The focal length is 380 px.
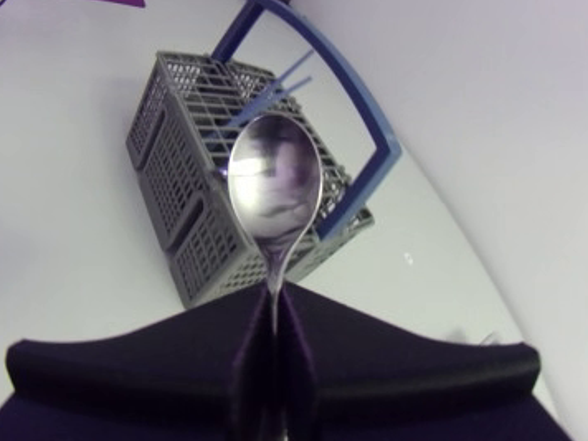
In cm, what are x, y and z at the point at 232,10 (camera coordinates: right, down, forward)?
(-15.0, -51.3, 81.0)

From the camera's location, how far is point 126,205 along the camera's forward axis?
13.40 inches

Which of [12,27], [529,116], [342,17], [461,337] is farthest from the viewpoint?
[342,17]

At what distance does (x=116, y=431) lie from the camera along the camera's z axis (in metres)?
0.037

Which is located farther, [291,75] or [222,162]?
[291,75]

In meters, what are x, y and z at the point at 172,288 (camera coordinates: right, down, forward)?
(-0.108, 0.062, 0.320)

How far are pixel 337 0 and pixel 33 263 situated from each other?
103.5 cm

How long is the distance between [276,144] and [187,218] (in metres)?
0.188

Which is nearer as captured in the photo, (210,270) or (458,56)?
(210,270)

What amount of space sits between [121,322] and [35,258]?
0.090 m

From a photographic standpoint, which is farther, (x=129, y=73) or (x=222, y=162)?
(x=129, y=73)

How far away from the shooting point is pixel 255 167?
13.2cm

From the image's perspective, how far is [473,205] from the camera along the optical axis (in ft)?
2.454

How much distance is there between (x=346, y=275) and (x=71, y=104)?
1.283ft

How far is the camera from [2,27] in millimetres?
358

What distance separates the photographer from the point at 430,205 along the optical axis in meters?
0.736

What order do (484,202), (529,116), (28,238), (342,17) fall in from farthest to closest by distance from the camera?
(342,17)
(484,202)
(529,116)
(28,238)

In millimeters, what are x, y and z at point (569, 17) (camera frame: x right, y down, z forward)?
(564, -392, 521)

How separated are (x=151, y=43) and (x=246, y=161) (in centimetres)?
52.3

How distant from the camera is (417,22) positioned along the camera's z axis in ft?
2.589

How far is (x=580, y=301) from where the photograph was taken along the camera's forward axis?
57.5 cm

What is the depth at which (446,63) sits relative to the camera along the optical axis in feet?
2.469
